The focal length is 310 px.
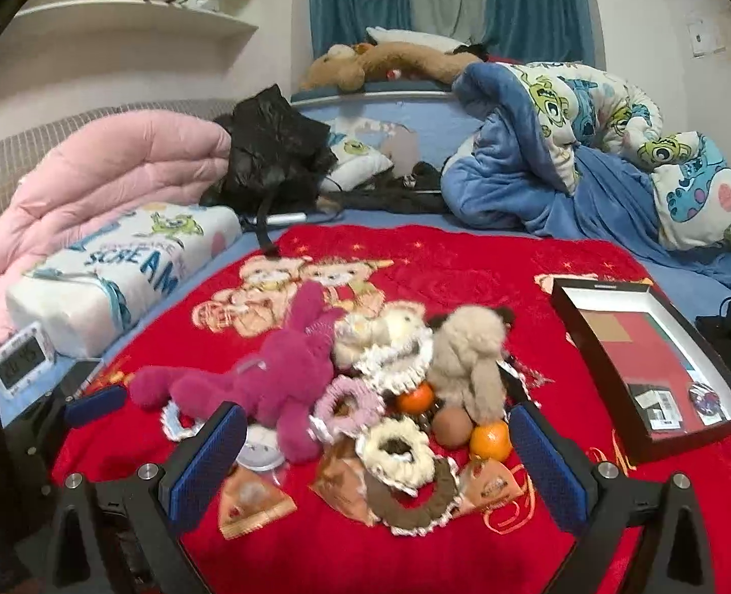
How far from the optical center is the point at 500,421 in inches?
8.49

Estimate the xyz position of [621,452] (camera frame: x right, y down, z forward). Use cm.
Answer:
(22.6, 13.5, 17.8)

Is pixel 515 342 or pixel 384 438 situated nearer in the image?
pixel 384 438

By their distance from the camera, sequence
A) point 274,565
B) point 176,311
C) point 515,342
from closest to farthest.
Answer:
1. point 274,565
2. point 515,342
3. point 176,311

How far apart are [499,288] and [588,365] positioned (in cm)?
22.1

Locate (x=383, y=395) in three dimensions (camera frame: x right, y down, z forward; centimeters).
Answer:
(1.5, 8.4, 25.5)

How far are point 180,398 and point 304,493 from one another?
13.9 centimetres

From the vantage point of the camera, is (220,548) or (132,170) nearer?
(220,548)

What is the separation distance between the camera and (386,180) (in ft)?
4.059

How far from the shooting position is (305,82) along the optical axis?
1275 millimetres

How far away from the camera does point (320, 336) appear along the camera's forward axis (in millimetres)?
273

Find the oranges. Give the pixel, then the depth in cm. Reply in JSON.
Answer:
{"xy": [489, 440], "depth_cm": 20.6}

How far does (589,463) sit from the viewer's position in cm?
6.0

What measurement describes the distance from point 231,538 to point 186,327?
317 millimetres

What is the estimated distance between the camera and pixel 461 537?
15.7cm

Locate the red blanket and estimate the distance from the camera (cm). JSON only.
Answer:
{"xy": [479, 551], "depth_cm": 14.4}

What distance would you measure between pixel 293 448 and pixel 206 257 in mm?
580

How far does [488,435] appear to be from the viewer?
209 mm

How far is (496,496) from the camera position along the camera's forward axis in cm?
16.7
